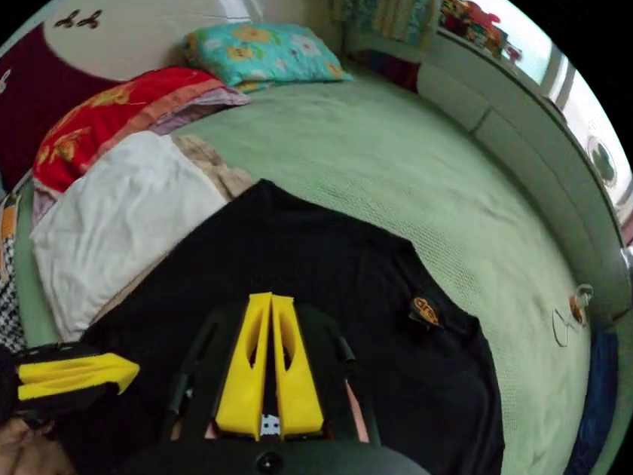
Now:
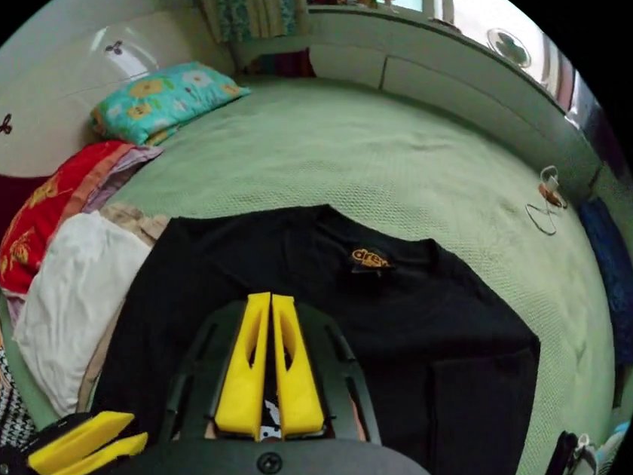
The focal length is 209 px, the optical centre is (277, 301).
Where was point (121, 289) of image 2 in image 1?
[181, 232]
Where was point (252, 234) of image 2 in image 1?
[333, 235]
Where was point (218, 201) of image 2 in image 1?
[304, 183]
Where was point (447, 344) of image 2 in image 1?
[452, 404]
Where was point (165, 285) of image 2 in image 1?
[232, 249]
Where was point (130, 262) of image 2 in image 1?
[199, 207]
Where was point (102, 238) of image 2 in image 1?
[170, 168]
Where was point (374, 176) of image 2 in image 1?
[448, 226]
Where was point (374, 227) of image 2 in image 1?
[436, 277]
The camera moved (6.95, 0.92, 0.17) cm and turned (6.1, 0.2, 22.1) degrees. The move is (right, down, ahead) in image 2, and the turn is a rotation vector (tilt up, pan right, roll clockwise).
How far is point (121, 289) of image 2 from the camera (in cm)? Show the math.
Match in image 1: (181, 232)
Lens distortion: too large to triangulate
Estimated depth ≈ 23.3 cm
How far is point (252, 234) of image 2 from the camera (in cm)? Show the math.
Match in image 1: (333, 235)
Lens distortion: small
Corrected for the turn = (333, 235) rotated by (-6.1, -0.2, -22.1) degrees = (307, 243)
Shift in x = 307 - 252 = 55 px
Pixels from centre = 307 - 277 = 30 px
Depth = (focal length · move right - pixels from centre · move ahead) / shift = (209 · 6.95 - 30 · 0.17) / 55 = (1452.55 - 5.1) / 55 = 1447.45 / 55 = 26.3 cm
